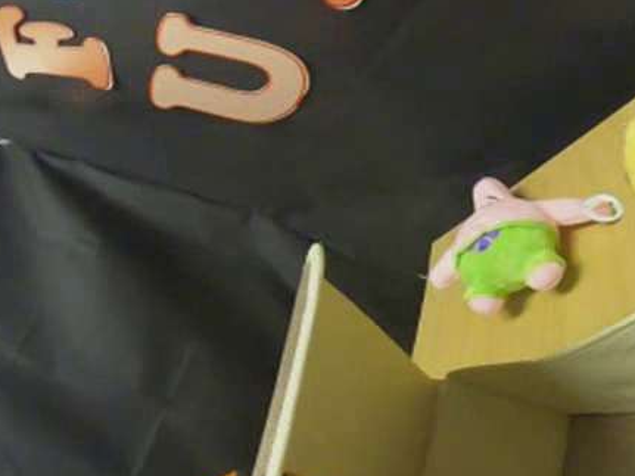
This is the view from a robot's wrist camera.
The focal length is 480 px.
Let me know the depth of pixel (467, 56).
Its depth is about 67.2 cm.
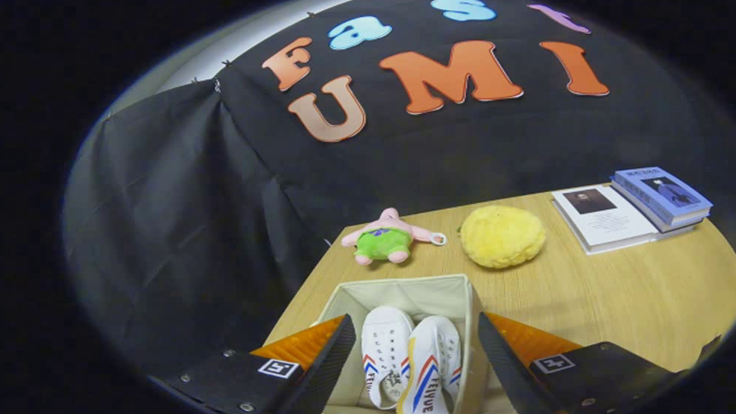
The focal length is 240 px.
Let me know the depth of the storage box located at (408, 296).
Its depth is about 29.5 cm.
